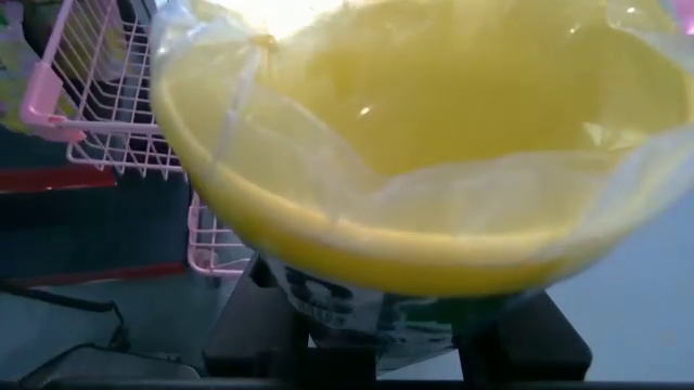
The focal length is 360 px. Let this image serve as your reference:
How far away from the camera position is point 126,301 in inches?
35.97

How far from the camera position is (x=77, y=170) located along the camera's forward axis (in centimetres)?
56.3

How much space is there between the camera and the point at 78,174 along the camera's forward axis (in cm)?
56.3

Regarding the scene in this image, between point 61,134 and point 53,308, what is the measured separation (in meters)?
0.777

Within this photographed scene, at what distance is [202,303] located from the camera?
0.940 m

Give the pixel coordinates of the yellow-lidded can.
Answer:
[434,163]

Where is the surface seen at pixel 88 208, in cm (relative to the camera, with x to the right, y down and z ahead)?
(-66.1, 3.2, 91.3)

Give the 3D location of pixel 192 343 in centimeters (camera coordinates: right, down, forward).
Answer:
(-38.6, 37.7, 90.2)

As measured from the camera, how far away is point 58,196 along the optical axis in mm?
923

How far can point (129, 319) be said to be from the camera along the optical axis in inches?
35.45

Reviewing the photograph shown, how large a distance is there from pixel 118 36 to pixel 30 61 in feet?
0.466

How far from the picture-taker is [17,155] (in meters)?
0.545

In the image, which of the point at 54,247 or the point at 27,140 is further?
the point at 54,247

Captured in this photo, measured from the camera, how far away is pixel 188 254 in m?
0.887

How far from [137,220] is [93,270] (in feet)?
0.492

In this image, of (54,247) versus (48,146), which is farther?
(54,247)

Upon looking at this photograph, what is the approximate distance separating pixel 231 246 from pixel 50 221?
450mm
